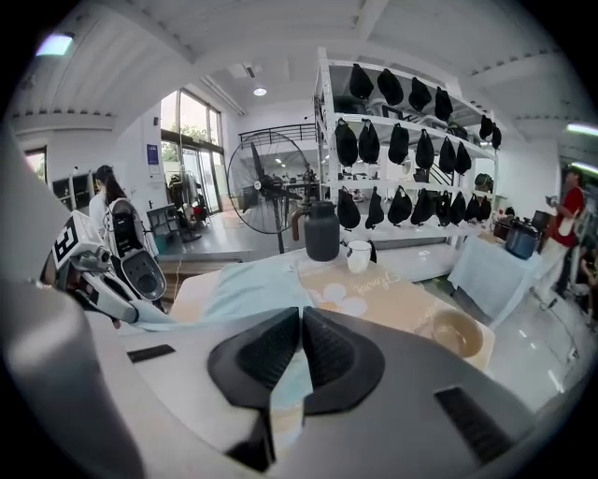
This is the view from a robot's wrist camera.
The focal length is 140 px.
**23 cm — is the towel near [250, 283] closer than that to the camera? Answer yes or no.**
no

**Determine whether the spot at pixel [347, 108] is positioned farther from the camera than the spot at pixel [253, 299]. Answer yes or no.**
yes

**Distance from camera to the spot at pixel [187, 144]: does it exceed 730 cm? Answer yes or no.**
no

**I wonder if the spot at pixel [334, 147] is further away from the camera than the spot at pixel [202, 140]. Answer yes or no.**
no

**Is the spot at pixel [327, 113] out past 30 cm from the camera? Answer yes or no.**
yes

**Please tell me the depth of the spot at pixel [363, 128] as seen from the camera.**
~67.5 cm

